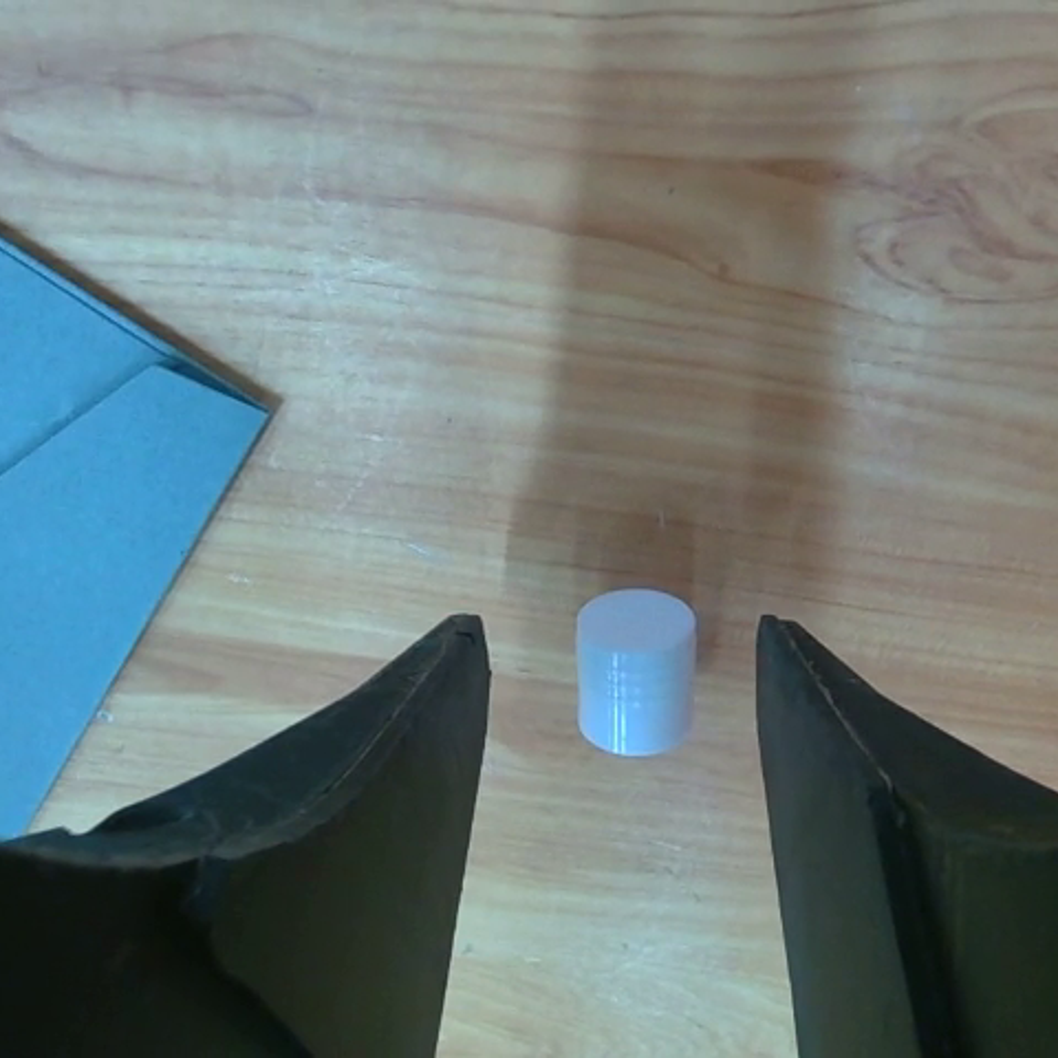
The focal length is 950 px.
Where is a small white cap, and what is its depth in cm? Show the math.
Position in the image: (633, 622)
Endpoints: (637, 589), (637, 754)
Size in pixels = 754 − 589 = 165 px
Actual size ≈ 2.7 cm
Depth = focal length × actual size ÷ size in pixels = 950 × 2.7 ÷ 165 = 15.5 cm
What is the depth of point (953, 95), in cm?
12.9
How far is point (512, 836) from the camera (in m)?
0.192
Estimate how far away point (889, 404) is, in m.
0.149
